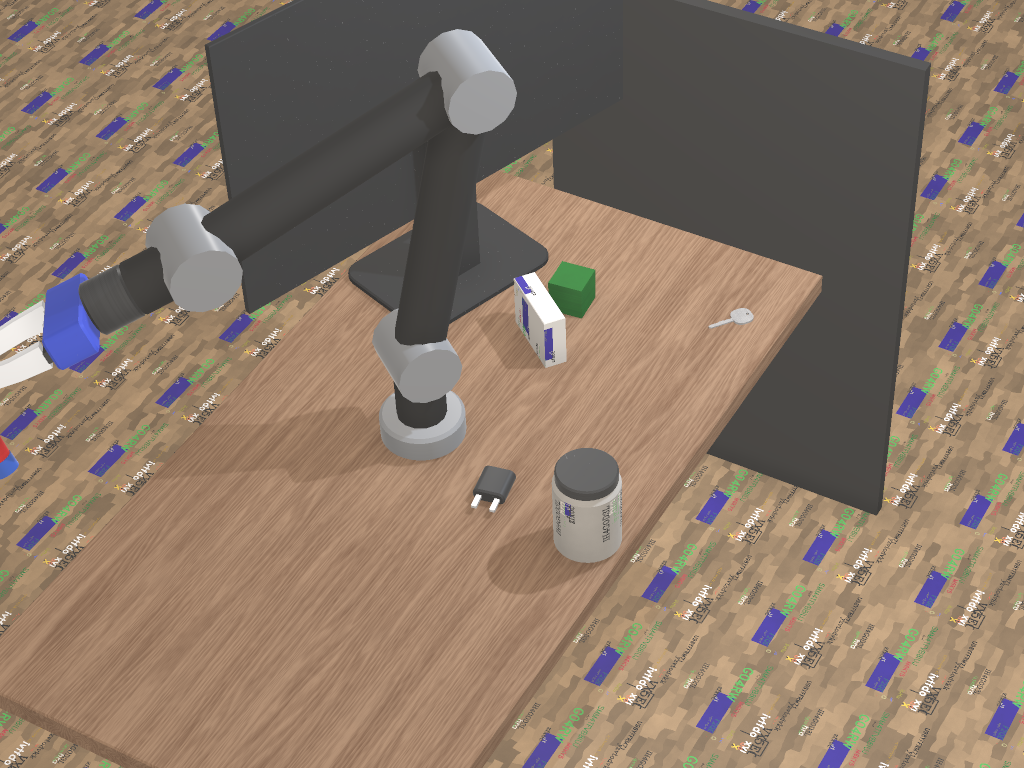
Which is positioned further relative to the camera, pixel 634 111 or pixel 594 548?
pixel 634 111

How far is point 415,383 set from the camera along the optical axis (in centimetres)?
254.0

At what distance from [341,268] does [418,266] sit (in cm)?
152.0

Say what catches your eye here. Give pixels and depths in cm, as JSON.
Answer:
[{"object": "cube", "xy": [573, 288], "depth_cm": 277.0}, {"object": "key", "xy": [736, 318], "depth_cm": 278.2}]

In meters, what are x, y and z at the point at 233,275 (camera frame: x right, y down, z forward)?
(-0.283, -0.110, 2.283)

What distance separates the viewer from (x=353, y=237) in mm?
2713

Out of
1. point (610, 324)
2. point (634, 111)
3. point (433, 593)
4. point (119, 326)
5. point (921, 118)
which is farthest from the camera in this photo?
point (634, 111)

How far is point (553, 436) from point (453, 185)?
1.266 feet

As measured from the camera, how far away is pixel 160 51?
4.487 metres

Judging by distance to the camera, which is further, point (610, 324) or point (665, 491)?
point (610, 324)

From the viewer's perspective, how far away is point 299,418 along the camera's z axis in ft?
8.801

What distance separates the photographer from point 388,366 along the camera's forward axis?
255.3cm

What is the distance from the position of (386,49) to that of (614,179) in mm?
803

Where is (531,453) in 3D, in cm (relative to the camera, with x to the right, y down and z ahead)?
(2.3, 8.1, 262.5)

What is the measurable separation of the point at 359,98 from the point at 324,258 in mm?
211

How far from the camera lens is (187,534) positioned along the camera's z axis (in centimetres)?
255.0

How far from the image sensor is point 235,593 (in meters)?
2.481

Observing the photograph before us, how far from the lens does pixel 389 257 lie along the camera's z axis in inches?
113.42
